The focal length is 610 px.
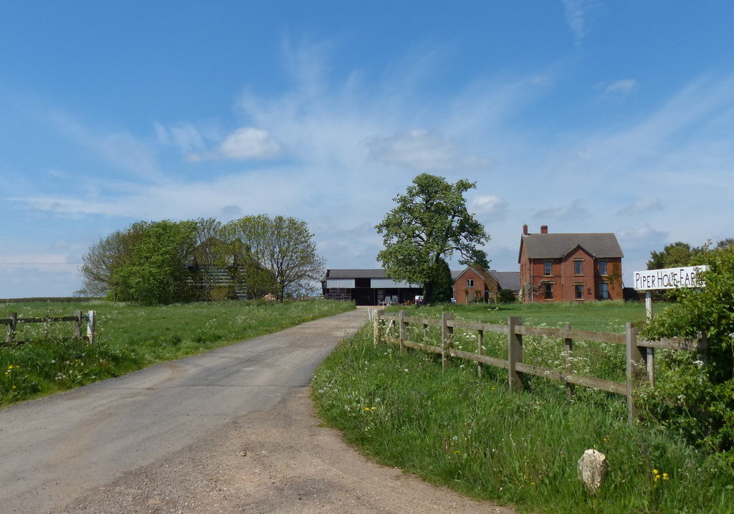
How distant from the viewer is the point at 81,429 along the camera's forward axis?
8.76 metres

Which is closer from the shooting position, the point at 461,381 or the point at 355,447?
the point at 355,447

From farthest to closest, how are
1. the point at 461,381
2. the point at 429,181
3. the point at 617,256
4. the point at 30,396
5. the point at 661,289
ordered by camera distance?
the point at 617,256 → the point at 429,181 → the point at 30,396 → the point at 461,381 → the point at 661,289

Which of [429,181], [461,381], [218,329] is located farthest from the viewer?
[429,181]

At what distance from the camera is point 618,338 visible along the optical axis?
7121 millimetres

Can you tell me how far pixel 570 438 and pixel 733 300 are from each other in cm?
204

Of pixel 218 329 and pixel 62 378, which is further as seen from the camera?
pixel 218 329

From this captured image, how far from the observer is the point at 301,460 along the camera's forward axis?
7023 millimetres

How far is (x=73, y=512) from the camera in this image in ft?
17.7

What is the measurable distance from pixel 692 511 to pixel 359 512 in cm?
267

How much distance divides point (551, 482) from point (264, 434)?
4.17m

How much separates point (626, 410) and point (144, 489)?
5.41 m

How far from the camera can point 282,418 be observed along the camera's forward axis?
31.0ft

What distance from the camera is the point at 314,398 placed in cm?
1108

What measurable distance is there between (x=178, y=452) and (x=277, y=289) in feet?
211

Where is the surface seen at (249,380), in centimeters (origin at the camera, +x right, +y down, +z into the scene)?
(-261, 274, 1365)

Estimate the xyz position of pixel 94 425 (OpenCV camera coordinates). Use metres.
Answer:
(-4.01, 2.48, 9.02)

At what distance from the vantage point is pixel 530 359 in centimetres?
1170

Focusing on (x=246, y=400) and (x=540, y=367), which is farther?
(x=246, y=400)

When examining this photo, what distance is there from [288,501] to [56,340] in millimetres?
10861

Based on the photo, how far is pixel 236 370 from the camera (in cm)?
1516

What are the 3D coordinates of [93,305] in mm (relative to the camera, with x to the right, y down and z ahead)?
(-28987, 5091, 65062)

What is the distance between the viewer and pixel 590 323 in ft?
97.5
